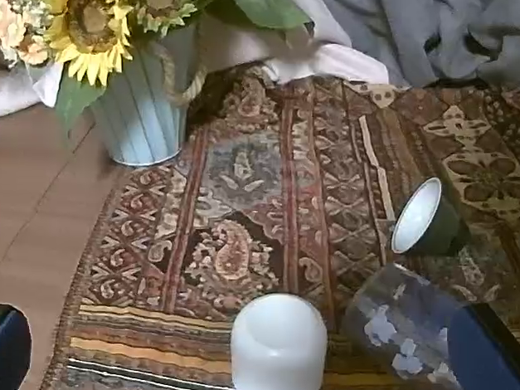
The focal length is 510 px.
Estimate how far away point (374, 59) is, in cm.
67.1
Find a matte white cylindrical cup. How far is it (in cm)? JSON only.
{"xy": [279, 334], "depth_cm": 31.0}
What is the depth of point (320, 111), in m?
0.661
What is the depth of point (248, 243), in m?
0.471
